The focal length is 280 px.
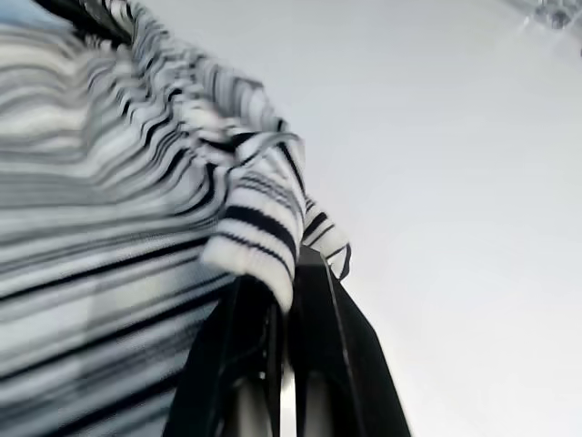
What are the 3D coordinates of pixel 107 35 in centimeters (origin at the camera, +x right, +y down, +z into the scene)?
(-13.2, -14.2, 19.7)

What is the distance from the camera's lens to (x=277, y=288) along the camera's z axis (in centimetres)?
6.3

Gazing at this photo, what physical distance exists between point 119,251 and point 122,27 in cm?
19.0

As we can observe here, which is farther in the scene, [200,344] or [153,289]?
[153,289]

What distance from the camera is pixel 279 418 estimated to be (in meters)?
0.061

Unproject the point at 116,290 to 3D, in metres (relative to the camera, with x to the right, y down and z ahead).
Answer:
(-0.058, 0.019, 0.092)

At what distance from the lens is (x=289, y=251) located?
6.7cm

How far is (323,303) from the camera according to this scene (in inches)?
2.42

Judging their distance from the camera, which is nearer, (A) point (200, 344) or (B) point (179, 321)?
(A) point (200, 344)

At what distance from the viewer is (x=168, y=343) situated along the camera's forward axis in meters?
0.085

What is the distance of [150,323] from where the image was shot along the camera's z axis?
87mm

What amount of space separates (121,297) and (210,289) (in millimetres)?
28

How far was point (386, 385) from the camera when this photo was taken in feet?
0.184

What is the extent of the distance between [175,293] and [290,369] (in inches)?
2.05

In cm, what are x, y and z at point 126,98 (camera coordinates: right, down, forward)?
(-9.6, -7.9, 16.3)

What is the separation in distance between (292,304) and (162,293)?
0.177 feet

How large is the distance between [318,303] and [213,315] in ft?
0.077

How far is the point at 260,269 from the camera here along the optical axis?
63 millimetres

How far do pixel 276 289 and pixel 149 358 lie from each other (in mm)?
49

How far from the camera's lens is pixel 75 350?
0.079 meters
